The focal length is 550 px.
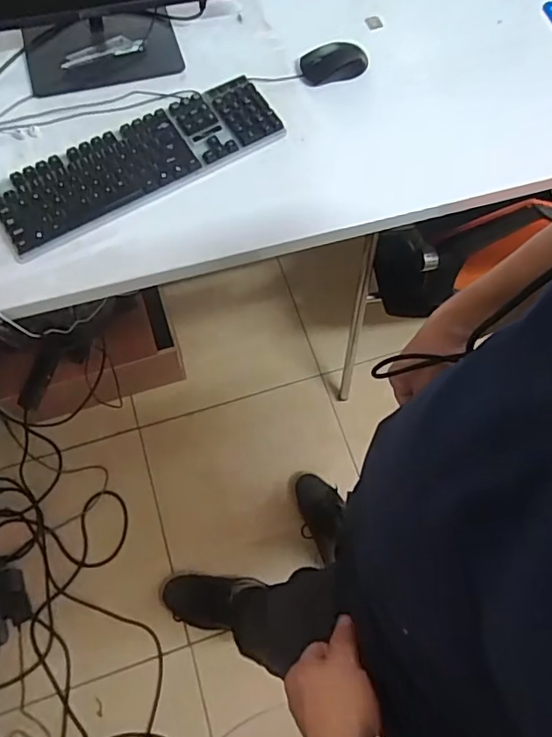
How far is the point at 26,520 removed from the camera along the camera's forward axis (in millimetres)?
1328

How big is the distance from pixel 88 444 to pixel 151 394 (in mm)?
199

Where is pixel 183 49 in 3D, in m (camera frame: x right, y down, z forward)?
(-0.160, -0.555, 0.885)

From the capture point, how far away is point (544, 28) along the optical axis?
92.5 cm

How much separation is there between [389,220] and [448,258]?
170 millimetres

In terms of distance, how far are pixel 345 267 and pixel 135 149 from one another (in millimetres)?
850

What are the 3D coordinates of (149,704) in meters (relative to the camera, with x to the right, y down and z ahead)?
(-0.277, 0.720, 1.267)

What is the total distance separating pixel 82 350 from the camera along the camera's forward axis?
119.0 cm

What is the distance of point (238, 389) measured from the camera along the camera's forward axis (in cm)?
148.9

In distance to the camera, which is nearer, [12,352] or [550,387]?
[550,387]

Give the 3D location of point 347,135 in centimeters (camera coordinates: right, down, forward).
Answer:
(11.8, -38.9, 87.4)

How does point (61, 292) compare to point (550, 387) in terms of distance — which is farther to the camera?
point (61, 292)

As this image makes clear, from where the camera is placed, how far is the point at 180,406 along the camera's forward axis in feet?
4.77

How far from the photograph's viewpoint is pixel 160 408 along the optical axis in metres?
1.44

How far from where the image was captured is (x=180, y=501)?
139.6 cm

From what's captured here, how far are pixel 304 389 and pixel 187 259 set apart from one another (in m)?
0.82

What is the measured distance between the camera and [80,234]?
2.382ft

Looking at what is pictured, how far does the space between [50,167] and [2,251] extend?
0.460 feet

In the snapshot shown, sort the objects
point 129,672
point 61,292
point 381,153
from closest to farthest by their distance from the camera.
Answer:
1. point 61,292
2. point 381,153
3. point 129,672

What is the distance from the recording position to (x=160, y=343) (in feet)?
4.11

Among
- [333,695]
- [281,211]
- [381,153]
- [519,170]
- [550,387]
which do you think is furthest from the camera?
[519,170]

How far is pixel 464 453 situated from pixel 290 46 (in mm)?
824
